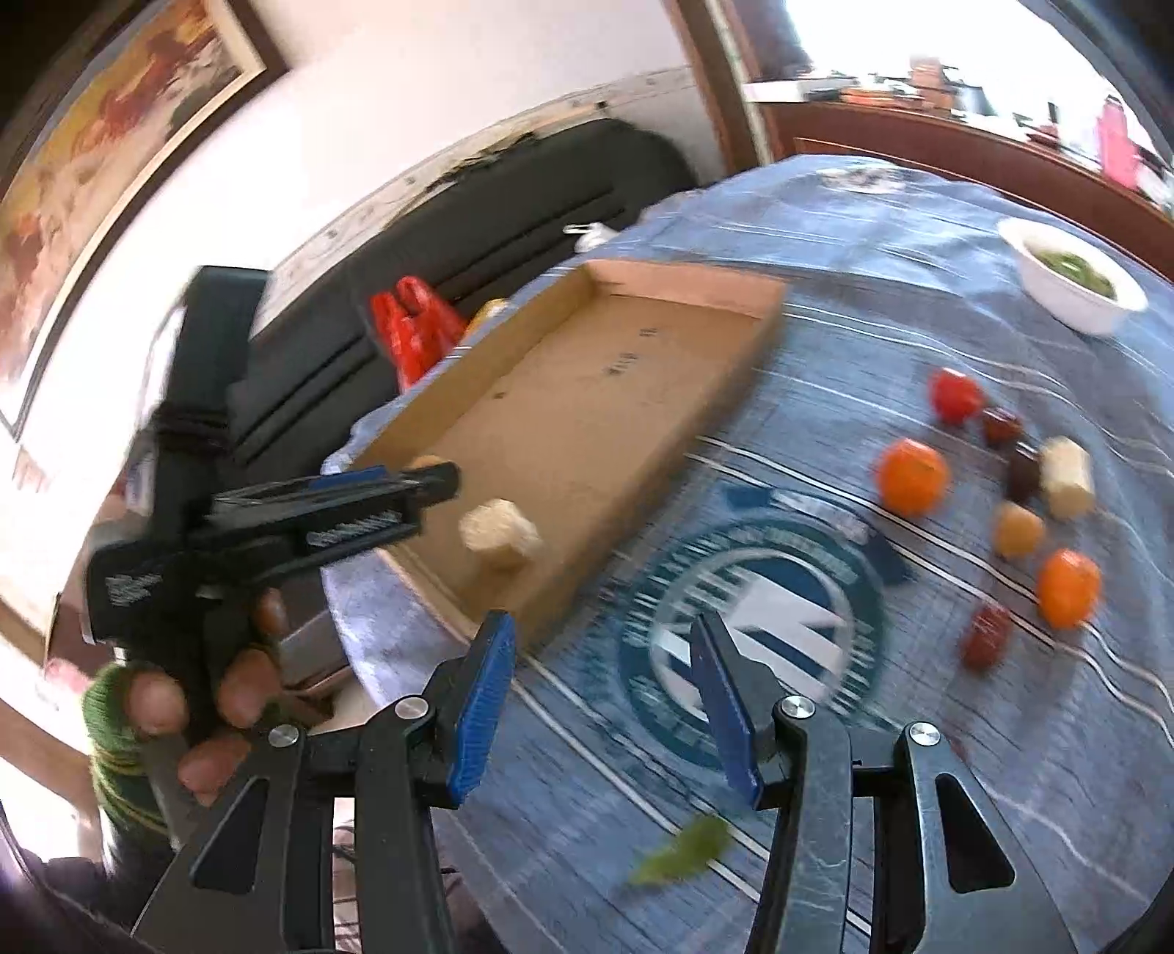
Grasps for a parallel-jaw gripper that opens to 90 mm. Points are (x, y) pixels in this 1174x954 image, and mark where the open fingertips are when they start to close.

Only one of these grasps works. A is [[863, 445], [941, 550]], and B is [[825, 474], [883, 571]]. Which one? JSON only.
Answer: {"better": "A", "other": "misses"}

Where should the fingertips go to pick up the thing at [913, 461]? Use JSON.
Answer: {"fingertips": [[876, 449], [944, 534]]}

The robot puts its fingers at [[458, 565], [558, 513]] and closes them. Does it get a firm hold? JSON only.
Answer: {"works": true}

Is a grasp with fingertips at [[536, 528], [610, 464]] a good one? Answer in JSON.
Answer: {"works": false, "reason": "finger_hits_object"}

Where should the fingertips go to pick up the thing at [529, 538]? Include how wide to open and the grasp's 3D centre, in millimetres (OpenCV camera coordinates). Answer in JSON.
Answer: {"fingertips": [[471, 576], [545, 510]], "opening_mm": 55, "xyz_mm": [-49, 21, 242]}

